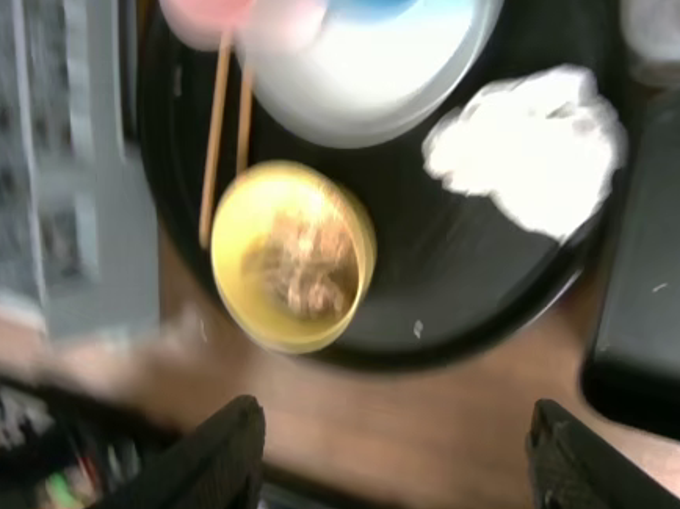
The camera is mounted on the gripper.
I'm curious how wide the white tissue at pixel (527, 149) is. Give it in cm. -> 9.2 centimetres
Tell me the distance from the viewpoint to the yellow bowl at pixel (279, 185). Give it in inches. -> 13.5 inches
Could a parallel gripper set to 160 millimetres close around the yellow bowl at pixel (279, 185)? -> Yes
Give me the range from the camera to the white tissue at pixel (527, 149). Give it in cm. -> 28.9 centimetres
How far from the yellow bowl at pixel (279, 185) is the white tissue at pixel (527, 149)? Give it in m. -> 0.162 metres
